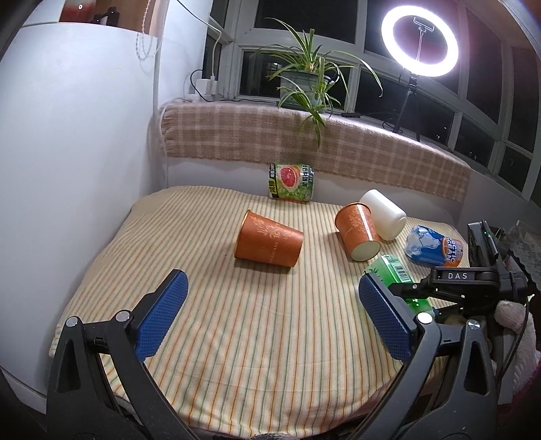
[INFO] depth at the potted plant at 305,84: 482 mm
[INFO] the copper cup at 265,240 maximum length: 83 mm
[INFO] breadth of the copper cup at 265,240: 58 mm
[INFO] more distant: the copper cup at 265,240 or the striped cloth at 263,349: the copper cup
